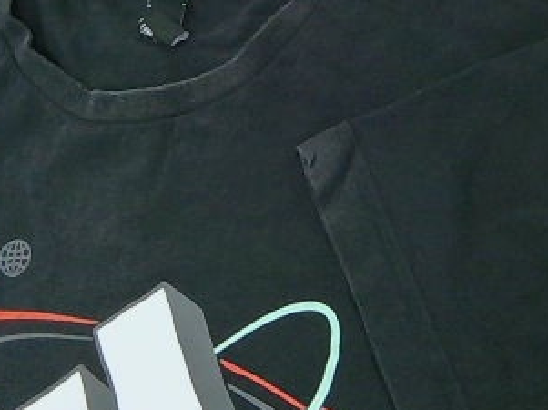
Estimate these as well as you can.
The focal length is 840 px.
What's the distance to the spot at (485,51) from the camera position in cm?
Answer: 34.3
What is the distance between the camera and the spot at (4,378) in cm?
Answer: 38.6
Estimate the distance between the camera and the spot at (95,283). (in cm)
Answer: 38.3
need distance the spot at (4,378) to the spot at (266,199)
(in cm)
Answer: 14.3
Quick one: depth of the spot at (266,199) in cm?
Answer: 36.3
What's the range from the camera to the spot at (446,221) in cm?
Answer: 33.0
